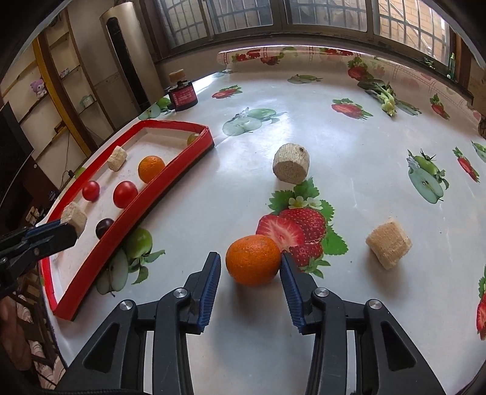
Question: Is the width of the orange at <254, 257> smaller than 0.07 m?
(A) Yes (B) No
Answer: A

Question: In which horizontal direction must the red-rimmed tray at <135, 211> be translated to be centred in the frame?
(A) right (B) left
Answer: A

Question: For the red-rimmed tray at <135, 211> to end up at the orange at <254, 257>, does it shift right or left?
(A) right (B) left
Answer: A

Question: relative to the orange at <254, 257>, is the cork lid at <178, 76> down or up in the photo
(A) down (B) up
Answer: B

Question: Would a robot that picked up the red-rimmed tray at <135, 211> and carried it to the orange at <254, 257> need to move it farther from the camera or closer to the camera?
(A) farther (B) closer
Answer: B

